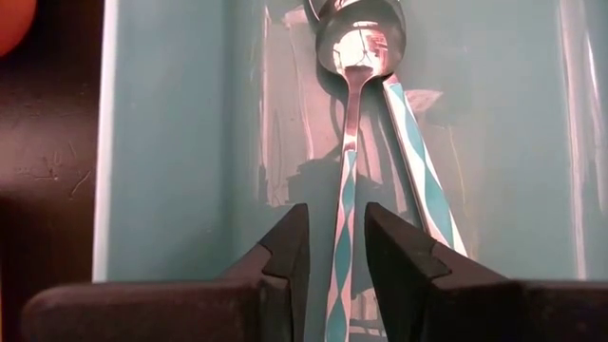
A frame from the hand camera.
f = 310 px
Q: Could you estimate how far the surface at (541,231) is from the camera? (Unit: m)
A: 0.128
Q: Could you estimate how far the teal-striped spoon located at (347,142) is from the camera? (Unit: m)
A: 0.131
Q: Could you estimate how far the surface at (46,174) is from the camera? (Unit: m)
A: 0.146
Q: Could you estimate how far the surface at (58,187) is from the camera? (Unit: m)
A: 0.145
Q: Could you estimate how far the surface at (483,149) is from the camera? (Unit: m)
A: 0.133
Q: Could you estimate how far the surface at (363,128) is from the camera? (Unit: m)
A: 0.134
